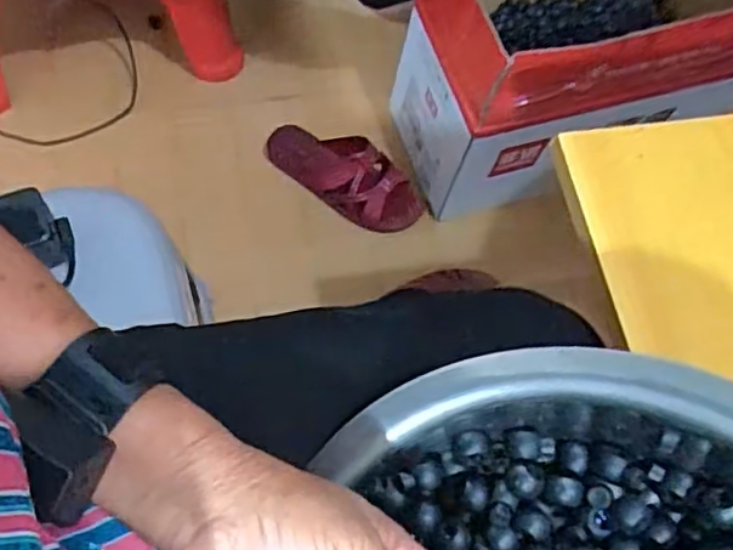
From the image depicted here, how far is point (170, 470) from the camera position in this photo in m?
0.27

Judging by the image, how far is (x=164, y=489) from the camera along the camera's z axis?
0.893 feet

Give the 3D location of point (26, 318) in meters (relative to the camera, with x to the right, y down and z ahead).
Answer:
(-0.134, 0.017, 0.268)

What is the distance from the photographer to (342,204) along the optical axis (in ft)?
3.18

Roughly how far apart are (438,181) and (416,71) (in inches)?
5.92

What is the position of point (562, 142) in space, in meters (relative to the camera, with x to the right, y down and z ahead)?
(0.118, -0.080, 0.455)

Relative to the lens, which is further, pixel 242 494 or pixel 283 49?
pixel 283 49

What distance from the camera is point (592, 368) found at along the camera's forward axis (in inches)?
12.38

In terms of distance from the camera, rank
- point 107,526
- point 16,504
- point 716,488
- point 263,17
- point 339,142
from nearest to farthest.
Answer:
1. point 16,504
2. point 107,526
3. point 716,488
4. point 339,142
5. point 263,17

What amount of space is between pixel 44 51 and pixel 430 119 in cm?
60.3

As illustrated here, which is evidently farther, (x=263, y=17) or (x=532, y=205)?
(x=263, y=17)

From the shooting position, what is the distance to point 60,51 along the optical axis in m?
1.06

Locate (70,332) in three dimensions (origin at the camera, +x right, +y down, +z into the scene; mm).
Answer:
(-120, 23, 278)

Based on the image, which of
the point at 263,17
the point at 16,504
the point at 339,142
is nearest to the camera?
the point at 16,504

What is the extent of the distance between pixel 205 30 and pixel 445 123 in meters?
0.47

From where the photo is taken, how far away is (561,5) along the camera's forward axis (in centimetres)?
98.9

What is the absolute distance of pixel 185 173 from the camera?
3.422ft

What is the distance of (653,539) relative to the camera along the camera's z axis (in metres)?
0.34

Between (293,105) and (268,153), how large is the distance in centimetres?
8.8

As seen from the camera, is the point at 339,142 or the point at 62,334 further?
the point at 339,142

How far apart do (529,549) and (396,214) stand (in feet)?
2.20

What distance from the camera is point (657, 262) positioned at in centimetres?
43.2

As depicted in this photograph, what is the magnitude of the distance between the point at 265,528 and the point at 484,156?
678mm
